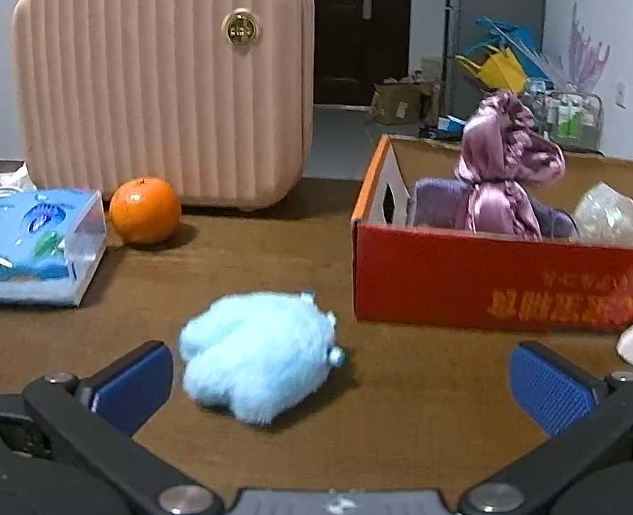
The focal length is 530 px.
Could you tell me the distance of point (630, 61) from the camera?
1528 mm

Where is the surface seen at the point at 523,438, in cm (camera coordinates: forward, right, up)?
(24.9, 10.5, -9.5)

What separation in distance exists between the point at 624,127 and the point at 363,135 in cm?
237.6

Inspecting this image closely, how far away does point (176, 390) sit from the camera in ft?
0.941

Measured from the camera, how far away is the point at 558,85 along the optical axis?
82.42 inches

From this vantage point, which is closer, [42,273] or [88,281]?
[42,273]

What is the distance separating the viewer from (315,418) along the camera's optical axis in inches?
10.65

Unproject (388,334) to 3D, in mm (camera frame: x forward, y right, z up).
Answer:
(339, 46, -50)

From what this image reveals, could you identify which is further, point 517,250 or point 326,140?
point 326,140

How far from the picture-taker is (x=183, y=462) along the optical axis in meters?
0.240

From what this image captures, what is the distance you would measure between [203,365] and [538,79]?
2264 mm

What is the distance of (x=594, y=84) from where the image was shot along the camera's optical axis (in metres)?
1.879

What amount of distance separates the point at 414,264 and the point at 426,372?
0.066 meters

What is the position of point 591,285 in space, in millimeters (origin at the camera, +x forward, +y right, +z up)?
(304, 173, -20)

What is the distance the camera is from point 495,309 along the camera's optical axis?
1.068 ft

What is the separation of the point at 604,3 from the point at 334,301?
80.25 inches

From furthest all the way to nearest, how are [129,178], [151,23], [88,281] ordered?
[129,178], [151,23], [88,281]

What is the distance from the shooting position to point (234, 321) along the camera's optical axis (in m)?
0.289

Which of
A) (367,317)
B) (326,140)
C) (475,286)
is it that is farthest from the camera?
(326,140)

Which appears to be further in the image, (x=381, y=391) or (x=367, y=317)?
(x=367, y=317)

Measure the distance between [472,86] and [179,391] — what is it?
9.513ft

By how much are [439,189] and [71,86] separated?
360mm

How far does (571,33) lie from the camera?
6.977 feet
